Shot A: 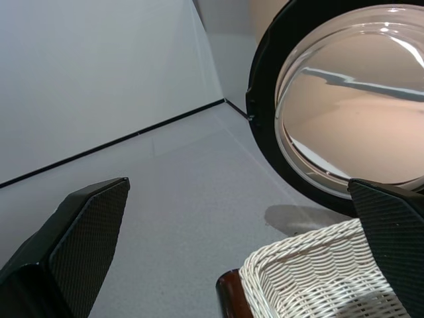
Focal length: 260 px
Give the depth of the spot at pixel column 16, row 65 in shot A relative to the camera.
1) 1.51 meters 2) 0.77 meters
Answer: 1)
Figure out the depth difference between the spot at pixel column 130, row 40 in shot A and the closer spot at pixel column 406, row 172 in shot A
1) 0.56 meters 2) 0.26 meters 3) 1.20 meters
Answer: 3)
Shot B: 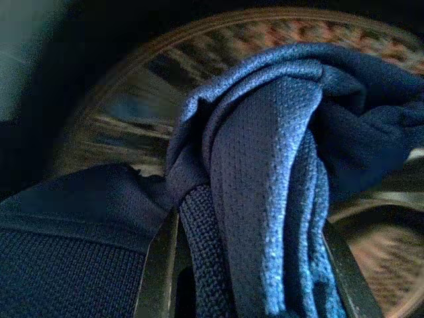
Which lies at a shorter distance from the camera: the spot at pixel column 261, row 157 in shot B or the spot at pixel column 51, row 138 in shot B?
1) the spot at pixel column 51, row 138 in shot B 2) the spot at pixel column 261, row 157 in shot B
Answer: 2)
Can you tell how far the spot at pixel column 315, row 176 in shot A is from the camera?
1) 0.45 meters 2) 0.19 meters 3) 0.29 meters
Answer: 1)
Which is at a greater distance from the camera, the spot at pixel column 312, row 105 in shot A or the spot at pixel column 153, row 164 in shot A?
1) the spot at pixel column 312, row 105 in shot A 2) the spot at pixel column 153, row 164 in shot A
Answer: 2)
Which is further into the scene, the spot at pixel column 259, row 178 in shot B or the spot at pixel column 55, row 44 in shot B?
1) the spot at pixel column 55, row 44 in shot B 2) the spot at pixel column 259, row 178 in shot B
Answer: 1)
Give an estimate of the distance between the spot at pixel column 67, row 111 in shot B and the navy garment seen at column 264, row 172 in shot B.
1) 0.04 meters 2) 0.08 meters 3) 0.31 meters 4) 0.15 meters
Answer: 4)
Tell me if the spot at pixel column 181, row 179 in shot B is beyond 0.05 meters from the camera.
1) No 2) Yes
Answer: 2)
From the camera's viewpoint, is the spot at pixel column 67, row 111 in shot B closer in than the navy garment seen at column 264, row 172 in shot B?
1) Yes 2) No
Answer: 2)
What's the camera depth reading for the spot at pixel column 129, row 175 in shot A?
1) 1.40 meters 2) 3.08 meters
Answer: 1)
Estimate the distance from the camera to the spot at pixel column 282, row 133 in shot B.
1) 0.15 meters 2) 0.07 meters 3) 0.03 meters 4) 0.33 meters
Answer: 2)
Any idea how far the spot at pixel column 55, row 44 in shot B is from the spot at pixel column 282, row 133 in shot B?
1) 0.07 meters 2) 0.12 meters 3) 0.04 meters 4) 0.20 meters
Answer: 2)
